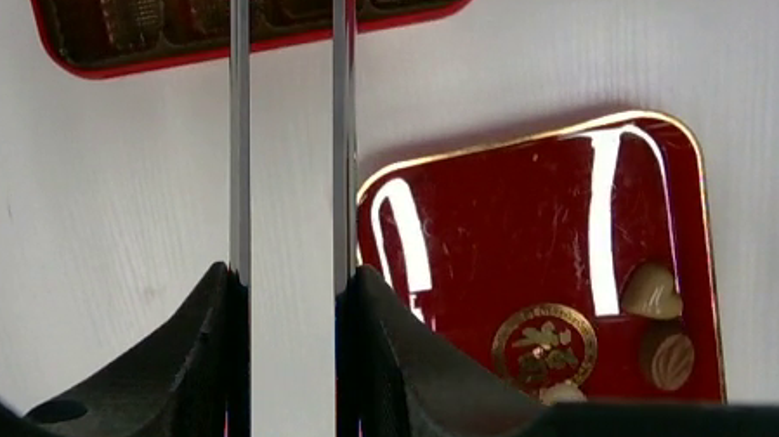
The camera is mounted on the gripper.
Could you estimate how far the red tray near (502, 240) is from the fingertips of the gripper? 220 mm.
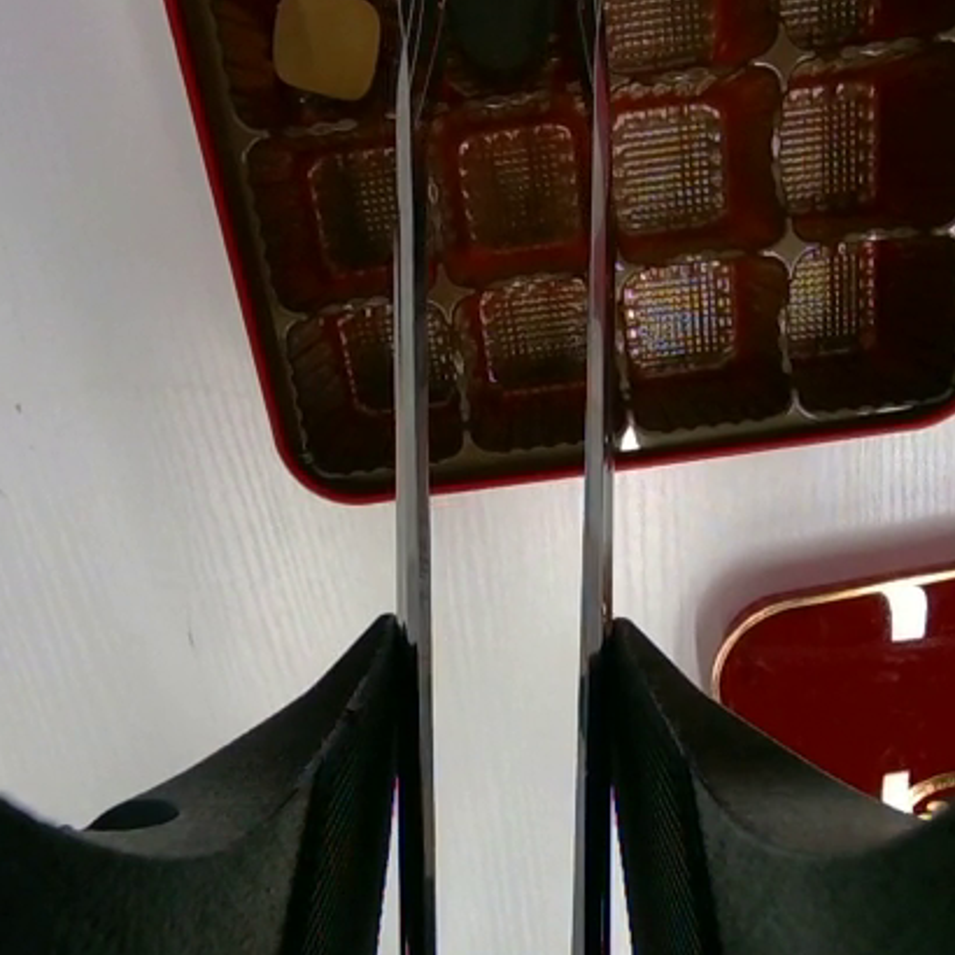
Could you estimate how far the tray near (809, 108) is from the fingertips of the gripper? 172 mm.
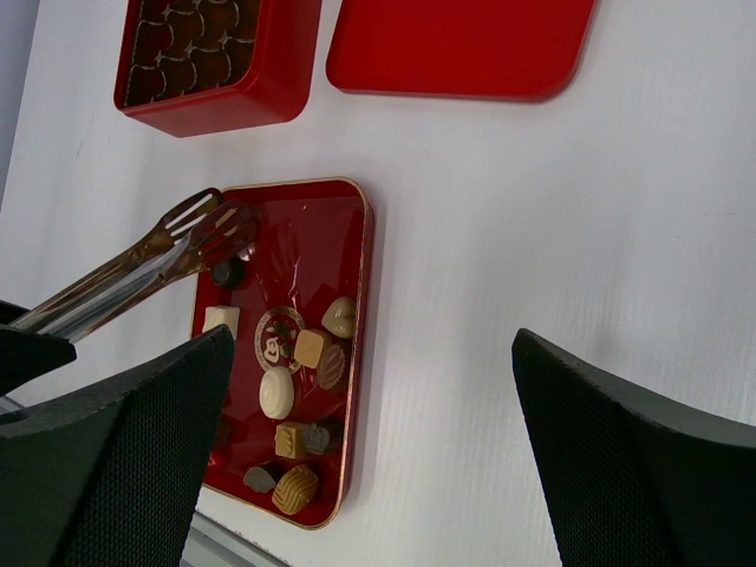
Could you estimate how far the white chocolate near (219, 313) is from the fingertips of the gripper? 259 mm.
